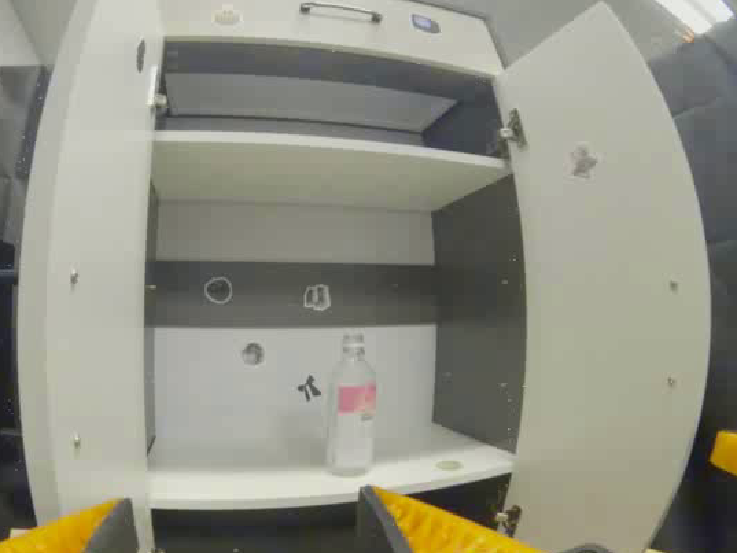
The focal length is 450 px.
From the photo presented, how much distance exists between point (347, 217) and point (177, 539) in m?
0.714

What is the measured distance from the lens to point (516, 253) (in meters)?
0.616

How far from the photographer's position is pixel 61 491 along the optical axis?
0.492 ft

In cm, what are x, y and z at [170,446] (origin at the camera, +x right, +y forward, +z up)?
(-29.2, 58.8, -30.8)

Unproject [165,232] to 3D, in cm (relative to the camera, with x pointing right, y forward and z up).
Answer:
(-33.6, 67.3, 8.6)

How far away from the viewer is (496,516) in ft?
1.751

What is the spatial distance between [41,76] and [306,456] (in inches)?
49.28

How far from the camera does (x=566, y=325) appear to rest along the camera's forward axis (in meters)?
0.512

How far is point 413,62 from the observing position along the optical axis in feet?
1.881

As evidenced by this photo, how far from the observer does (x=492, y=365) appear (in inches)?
25.94

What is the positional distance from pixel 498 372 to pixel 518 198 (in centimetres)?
28.7

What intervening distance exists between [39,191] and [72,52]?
10.0 cm

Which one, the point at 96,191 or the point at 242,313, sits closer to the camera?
the point at 96,191

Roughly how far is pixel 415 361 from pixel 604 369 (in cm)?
41.9

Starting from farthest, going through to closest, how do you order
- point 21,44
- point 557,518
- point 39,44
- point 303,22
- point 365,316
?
point 39,44
point 21,44
point 365,316
point 303,22
point 557,518

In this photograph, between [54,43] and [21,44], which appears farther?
[54,43]

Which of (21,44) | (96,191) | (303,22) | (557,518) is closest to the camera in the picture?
(96,191)

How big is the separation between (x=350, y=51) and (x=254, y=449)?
2.241ft

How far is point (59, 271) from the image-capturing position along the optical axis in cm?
17.4

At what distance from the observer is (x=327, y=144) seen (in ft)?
1.712

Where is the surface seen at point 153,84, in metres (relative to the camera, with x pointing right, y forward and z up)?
(-0.216, 0.389, 0.241)

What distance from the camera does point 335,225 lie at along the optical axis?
78.1cm

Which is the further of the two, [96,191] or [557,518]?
[557,518]
